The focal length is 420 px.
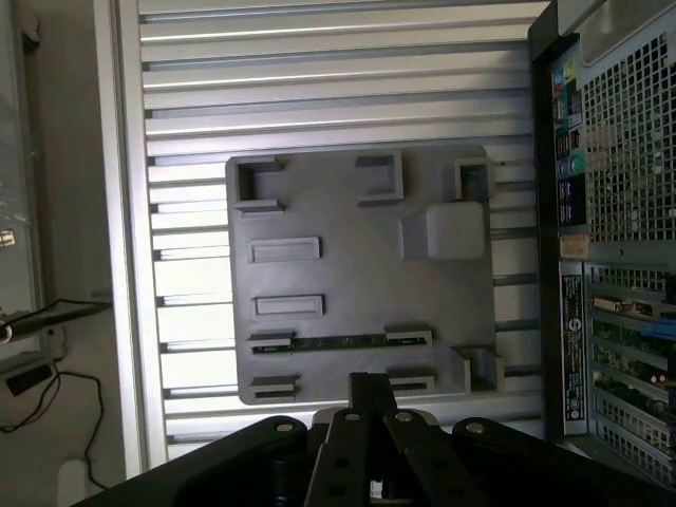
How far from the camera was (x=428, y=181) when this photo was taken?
1.127ft

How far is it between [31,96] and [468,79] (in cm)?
136.0

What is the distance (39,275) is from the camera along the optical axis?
1.12 metres

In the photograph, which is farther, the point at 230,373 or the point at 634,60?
the point at 230,373

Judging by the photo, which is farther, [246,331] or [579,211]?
[246,331]

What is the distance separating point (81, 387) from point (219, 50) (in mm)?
1244

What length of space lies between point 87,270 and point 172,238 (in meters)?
1.04

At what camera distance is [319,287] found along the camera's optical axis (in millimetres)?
344

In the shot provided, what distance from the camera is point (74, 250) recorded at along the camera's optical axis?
47.46 inches

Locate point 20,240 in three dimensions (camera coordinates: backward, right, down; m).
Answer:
(-1.086, -0.836, -0.048)

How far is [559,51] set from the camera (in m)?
0.31

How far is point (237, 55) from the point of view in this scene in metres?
0.35

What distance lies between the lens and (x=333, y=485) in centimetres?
7.6

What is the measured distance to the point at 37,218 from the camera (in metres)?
1.17

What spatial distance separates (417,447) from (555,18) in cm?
32.8

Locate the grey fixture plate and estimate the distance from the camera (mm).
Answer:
(359,275), 344 mm

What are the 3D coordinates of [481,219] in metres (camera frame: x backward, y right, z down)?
(-0.205, 0.071, -0.019)

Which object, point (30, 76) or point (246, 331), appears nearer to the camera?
point (246, 331)
